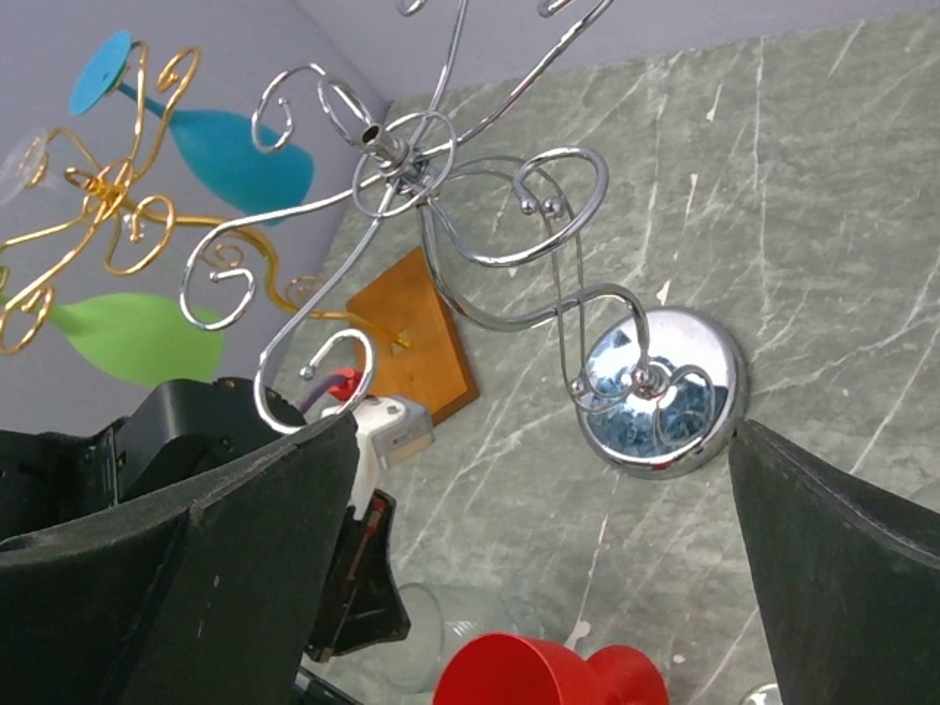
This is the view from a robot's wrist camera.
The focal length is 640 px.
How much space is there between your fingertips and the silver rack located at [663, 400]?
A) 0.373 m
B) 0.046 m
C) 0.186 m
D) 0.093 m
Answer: A
